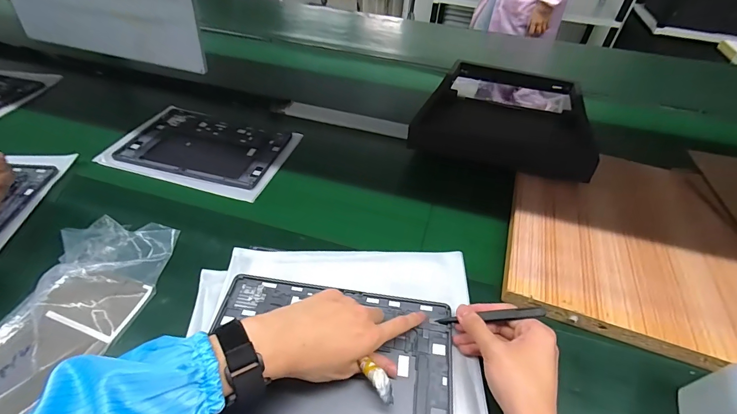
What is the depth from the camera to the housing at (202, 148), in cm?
64.2
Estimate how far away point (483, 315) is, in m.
0.373
